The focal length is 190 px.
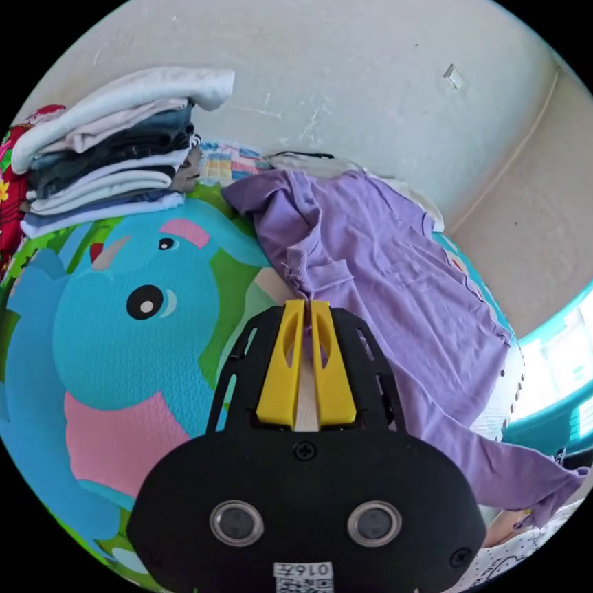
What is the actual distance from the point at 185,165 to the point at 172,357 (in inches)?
13.74

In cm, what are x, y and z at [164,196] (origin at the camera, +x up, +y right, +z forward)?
(17.0, -22.9, 26.2)

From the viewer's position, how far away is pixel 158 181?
0.218 metres

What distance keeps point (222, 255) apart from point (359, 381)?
24.8 centimetres

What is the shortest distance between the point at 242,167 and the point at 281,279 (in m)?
0.425

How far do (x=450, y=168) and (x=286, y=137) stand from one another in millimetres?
975

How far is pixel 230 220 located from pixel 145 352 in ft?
0.796

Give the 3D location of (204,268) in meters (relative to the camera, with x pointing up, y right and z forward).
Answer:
(0.037, -0.122, 0.240)

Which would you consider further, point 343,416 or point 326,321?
point 326,321

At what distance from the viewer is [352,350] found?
84 millimetres

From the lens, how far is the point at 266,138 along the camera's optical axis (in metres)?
0.537

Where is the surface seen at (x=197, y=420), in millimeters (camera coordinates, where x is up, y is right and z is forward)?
(-111, -91, 141)

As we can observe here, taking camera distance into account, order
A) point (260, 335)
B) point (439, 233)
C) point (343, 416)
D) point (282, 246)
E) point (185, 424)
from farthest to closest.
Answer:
point (439, 233) → point (282, 246) → point (185, 424) → point (260, 335) → point (343, 416)

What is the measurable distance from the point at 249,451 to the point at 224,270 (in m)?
0.233

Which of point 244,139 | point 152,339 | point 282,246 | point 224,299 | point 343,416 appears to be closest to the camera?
point 343,416

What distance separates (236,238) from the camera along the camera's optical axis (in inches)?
11.36

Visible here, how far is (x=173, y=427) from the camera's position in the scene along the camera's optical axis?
0.129 metres

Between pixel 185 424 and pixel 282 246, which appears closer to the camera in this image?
pixel 185 424

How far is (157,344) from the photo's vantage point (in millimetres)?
167

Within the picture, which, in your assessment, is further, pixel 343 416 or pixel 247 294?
pixel 247 294

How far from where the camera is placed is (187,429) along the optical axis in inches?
5.28

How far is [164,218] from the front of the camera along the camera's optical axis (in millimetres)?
269

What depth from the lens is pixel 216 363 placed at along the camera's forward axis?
0.179 metres
